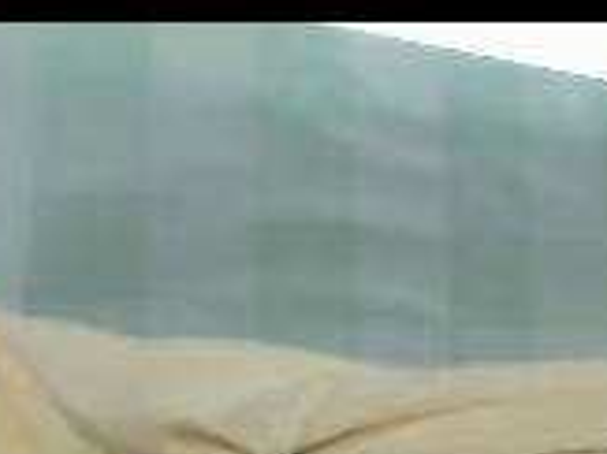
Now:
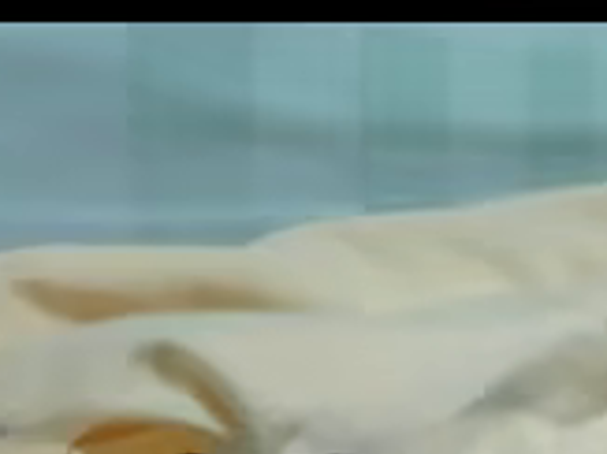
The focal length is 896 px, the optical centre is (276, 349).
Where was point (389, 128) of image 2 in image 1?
[487, 324]
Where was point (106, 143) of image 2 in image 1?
[248, 331]
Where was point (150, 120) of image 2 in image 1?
[283, 316]
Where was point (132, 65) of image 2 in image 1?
[269, 276]
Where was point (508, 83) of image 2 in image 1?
[599, 290]
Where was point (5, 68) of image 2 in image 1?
[176, 278]
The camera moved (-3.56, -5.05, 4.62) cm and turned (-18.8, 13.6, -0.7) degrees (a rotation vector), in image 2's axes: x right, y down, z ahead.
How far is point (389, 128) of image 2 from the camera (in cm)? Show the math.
Same point in image 1: (487, 324)
Lens distortion: small
With the camera's turn undone = (487, 324) rotated by (18.8, -13.6, 0.7) degrees = (277, 21)
Shift in x = 277 - 389 = -112 px
Pixels from centre = 277 - 276 = 1 px
Depth = (focal length × move right - pixels from centre × move ahead) / shift = (896 × (-3.56) - 1 × 4.62) / (-112) = (-3189.76 - 4.62) / (-112) = -3194.38 / (-112) = 28.5 cm
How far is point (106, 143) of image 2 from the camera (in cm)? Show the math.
Same point in image 1: (248, 331)
Lens distortion: small
With the camera's turn undone = (248, 331) rotated by (18.8, -13.6, 0.7) degrees = (20, 14)
Shift in y = 14 - 143 = -129 px
Pixels from centre = 14 - 349 = -335 px
Depth = (focal length × move down - pixels from centre × move ahead) / shift = (896 × (-5.05) - (-335) × 4.62) / (-129) = (-4524.8 - (-1547.7)) / (-129) = -2977.1 / (-129) = 23.1 cm
